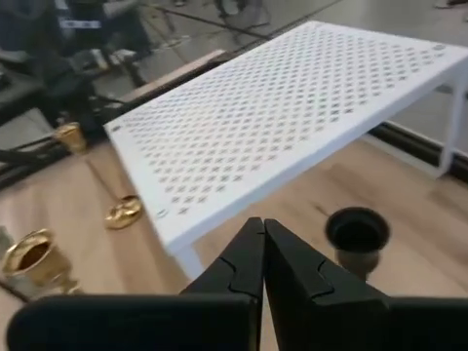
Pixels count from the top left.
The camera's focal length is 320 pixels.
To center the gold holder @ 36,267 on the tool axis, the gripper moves 124 mm left and 56 mm down.
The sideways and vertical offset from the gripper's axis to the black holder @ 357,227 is 57 mm right and 31 mm down.
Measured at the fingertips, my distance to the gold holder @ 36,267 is 147 mm.
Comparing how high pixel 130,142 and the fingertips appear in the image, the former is higher.
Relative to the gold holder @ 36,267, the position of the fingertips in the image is higher.
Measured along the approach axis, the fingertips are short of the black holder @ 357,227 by 58 mm.
